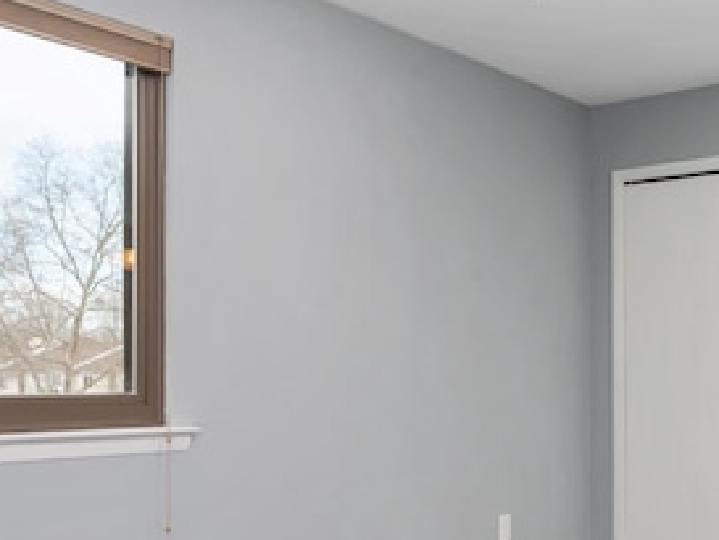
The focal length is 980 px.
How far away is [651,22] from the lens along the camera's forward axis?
148 inches

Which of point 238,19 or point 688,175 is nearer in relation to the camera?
point 238,19

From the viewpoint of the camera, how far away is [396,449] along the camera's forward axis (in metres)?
3.82

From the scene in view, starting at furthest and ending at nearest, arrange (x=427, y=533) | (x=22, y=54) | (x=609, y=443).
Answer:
(x=609, y=443) > (x=427, y=533) > (x=22, y=54)

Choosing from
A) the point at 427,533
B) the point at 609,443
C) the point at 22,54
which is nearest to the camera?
the point at 22,54

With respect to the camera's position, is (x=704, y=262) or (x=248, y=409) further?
(x=704, y=262)

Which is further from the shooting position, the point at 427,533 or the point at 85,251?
the point at 427,533

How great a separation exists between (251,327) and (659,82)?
2310 mm

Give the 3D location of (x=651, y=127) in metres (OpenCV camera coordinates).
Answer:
(1.41, -0.69, 4.72)

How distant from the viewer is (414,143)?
4.04 metres

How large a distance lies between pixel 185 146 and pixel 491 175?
1.54 metres

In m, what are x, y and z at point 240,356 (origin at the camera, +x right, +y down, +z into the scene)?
(-0.38, 0.29, 3.37)

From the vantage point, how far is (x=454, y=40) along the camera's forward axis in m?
4.12

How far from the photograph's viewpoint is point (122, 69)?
10.8 ft

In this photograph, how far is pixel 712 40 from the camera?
391 centimetres

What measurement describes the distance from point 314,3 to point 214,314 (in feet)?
3.91

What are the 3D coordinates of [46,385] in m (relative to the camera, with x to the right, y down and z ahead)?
(-0.88, 0.35, 3.03)

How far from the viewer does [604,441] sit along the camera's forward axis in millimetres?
4712

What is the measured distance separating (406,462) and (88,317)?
1346mm

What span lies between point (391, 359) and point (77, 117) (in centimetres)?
138

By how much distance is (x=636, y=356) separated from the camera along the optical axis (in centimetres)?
465

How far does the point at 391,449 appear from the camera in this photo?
150 inches

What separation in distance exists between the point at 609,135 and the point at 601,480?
5.64 feet
